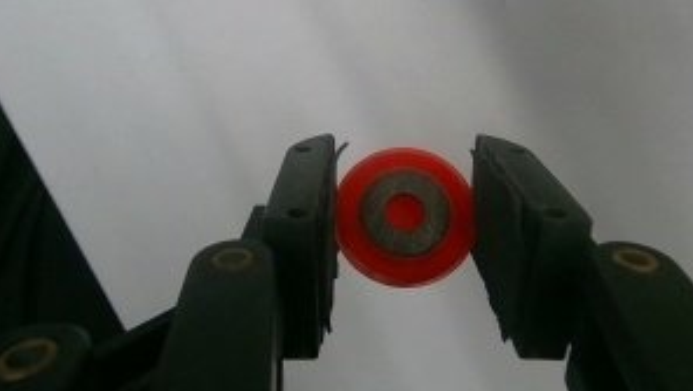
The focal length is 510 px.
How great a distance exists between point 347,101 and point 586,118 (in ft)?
0.277

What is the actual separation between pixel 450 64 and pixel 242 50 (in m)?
0.076

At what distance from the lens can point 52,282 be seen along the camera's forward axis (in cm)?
26.8

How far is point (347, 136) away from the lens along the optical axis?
0.184 m

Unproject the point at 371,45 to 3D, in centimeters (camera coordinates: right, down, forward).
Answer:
(0.9, -5.4, 18.0)

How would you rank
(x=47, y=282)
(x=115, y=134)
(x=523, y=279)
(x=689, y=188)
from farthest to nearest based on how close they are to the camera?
(x=47, y=282) > (x=115, y=134) > (x=689, y=188) > (x=523, y=279)

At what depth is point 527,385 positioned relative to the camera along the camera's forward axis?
18.5cm

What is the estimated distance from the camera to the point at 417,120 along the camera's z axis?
181mm

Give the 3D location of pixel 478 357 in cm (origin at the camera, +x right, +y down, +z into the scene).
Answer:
(4.8, 5.8, 18.6)

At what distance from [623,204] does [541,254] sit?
127mm

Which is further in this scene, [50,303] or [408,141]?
[50,303]

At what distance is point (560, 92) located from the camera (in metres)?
0.174

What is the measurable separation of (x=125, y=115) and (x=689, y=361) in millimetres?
190

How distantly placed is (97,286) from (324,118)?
160 mm

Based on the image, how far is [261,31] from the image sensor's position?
0.603ft

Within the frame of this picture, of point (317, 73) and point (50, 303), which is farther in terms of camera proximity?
point (50, 303)

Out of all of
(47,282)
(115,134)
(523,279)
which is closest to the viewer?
(523,279)

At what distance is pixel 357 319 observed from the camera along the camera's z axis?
0.190m

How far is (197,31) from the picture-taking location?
0.186 meters

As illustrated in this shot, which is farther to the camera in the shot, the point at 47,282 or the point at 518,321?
the point at 47,282

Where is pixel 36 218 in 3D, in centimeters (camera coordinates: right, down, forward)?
(-16.2, 1.2, 27.2)

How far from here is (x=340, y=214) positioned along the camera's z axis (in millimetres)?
88
